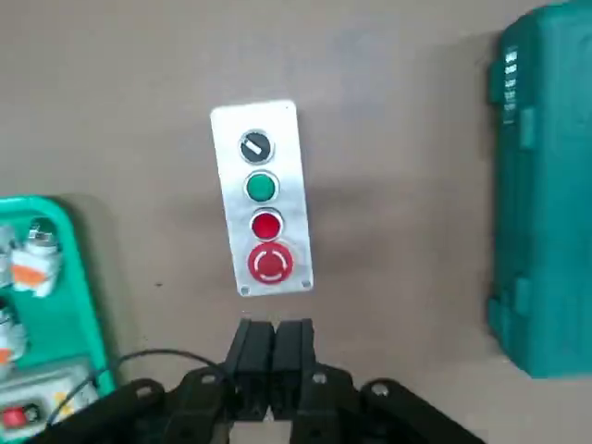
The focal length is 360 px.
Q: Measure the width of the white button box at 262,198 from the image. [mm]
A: 70 millimeters.
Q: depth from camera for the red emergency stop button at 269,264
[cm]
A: 30.7 centimeters.
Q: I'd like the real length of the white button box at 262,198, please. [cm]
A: 16.5 centimeters.
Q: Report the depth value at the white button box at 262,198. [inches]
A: 11.8 inches.
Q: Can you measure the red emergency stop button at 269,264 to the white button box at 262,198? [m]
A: 0.056 meters.
